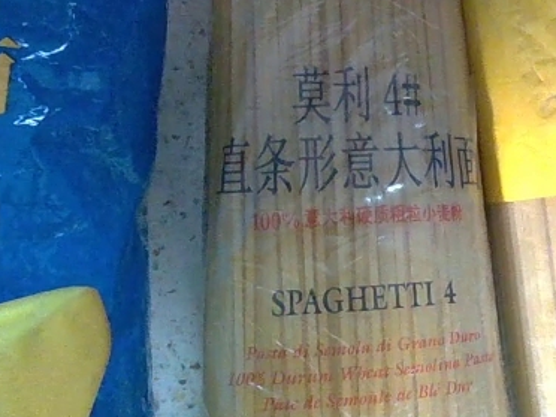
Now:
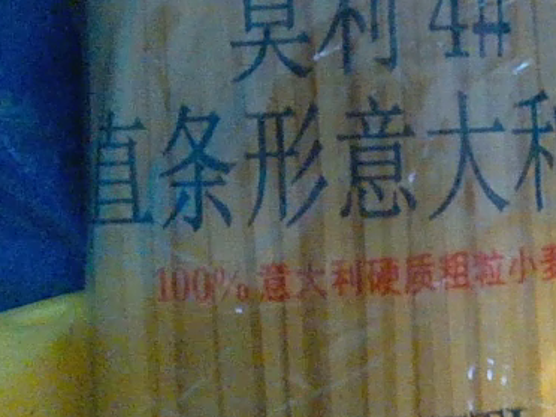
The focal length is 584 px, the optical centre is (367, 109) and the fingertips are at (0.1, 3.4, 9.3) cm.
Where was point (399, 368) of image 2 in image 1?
[371, 260]
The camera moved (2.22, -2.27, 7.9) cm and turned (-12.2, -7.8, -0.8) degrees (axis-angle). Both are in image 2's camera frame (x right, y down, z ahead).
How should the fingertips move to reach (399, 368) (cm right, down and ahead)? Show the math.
Match in image 1: (371, 260)
Lens distortion: small
Corrected for the turn = (371, 260) rotated by (12.2, 7.8, 0.8) degrees = (449, 134)
Parallax in y = 134 - 368 = -234 px
Pixels from centre = 134 - 109 = 25 px
Depth = (focal length * move down - pixels from centre * move ahead) / parallax = (584 * (-2.27) - 25 * 7.9) / (-234) = (-1325.68 - 197.5) / (-234) = -1523.18 / (-234) = 6.5 cm
Right of the camera = (x - centre x) * depth / focal length = (399 - 367) * 6.5 / 584 = 0.4 cm
Down from the camera = (y - centre y) * depth / focal length = (368 - 109) * 6.5 / 584 = 2.9 cm
From the fingertips = (right, down, depth) - fingertips = (0.4, 2.9, 6.5) - (0.1, 3.4, 9.3) = (0.3, -0.5, -2.8) cm
Is that point where the fingertips would close? maybe
